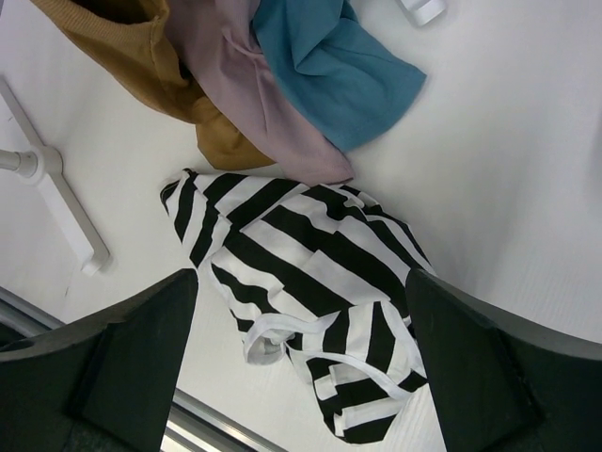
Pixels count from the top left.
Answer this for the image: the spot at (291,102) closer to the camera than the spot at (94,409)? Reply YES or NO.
NO.
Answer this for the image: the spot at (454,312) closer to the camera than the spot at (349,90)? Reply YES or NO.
YES.
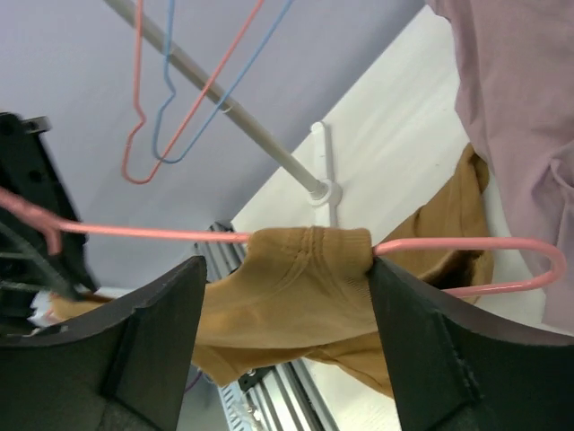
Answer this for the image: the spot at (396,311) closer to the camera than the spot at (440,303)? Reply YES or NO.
NO.
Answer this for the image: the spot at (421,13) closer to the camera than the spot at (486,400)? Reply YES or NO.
NO.
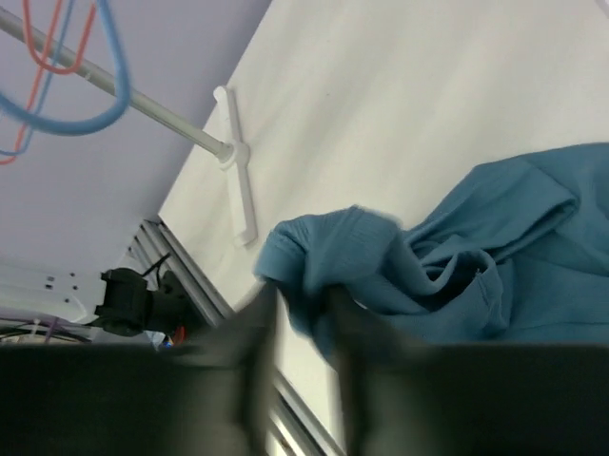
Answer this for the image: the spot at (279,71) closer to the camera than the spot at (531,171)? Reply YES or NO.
NO.
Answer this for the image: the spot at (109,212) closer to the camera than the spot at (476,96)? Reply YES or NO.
NO.
